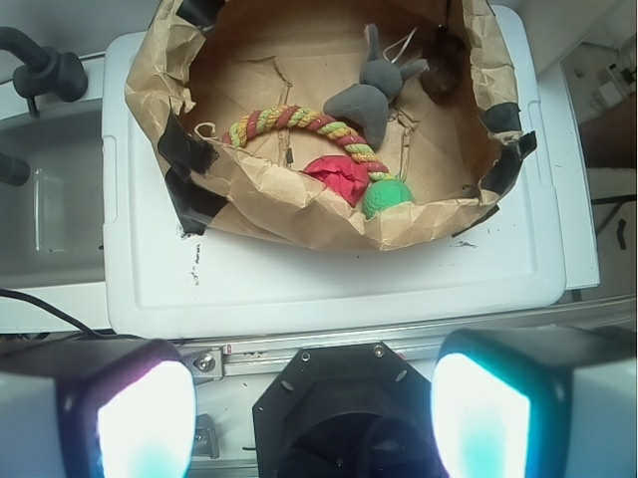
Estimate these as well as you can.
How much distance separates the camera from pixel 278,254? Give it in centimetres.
I'd say 29.0 cm.

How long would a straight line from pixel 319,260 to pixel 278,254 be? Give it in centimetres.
I'd say 3.6 cm.

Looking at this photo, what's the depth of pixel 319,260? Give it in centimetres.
Maybe 29.0 cm.

